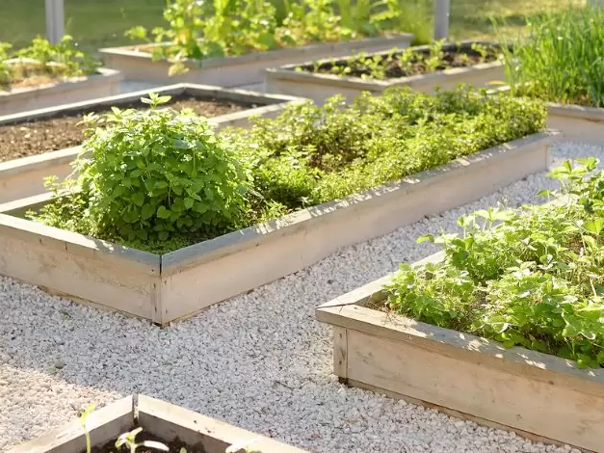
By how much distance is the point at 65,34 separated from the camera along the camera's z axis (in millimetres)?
11886

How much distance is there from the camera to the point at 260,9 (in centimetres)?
1141

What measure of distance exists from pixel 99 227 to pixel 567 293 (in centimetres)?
220

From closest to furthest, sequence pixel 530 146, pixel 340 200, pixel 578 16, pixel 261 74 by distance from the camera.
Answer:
pixel 340 200, pixel 530 146, pixel 578 16, pixel 261 74

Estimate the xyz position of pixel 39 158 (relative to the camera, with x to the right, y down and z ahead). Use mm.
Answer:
(-1570, -406, 6555)

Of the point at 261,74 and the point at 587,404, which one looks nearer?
the point at 587,404

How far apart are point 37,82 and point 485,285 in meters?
5.79

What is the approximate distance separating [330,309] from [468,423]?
677mm

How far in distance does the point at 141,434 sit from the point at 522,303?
57.3 inches

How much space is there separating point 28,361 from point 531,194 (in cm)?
366

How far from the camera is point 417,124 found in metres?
7.12

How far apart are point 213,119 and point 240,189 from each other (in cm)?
246

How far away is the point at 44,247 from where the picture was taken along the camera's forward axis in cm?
512

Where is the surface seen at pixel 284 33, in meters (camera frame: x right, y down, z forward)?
(-0.18, -2.04, 11.68)

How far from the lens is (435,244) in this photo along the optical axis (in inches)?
238

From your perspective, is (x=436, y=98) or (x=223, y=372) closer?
(x=223, y=372)

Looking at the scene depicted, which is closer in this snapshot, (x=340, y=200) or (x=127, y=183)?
(x=127, y=183)

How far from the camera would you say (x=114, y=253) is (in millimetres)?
4848

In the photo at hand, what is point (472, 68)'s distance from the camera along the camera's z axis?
10044 millimetres

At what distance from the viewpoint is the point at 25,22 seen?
11.4 metres

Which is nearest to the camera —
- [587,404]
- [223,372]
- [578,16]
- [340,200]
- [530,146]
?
[587,404]

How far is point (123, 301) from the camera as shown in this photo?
4.92 m

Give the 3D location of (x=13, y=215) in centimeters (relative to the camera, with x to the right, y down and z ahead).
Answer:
(-143, -5, 544)
